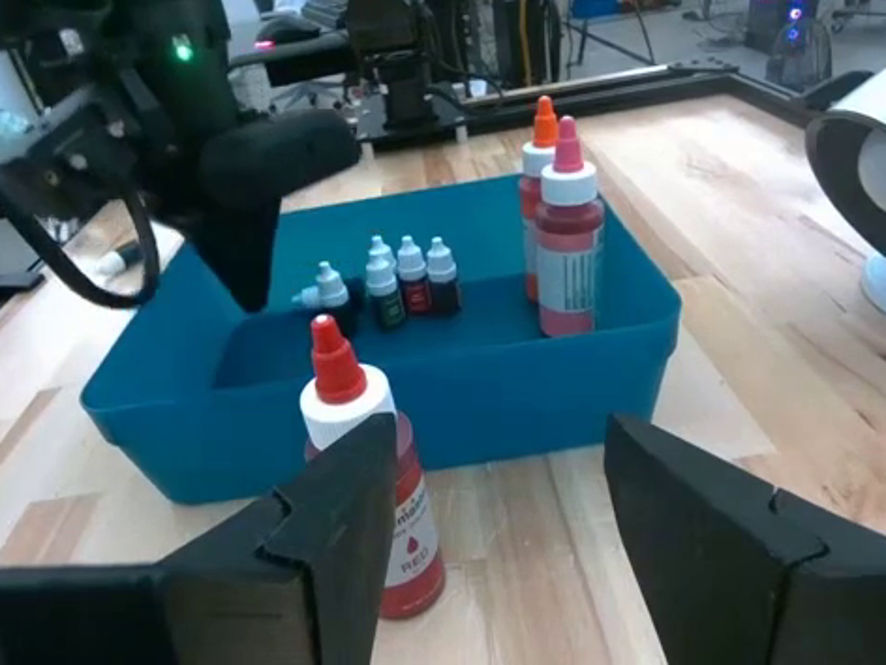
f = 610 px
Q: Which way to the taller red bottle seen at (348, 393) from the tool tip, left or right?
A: Left.
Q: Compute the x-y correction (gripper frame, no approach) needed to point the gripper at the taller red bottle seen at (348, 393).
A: Left 0.038 m; down 0.023 m.
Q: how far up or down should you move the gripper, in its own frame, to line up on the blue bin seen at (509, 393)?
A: Down 0.058 m.
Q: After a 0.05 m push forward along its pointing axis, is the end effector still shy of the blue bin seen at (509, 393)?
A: Yes.
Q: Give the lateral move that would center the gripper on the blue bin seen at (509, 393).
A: Right 0.017 m.
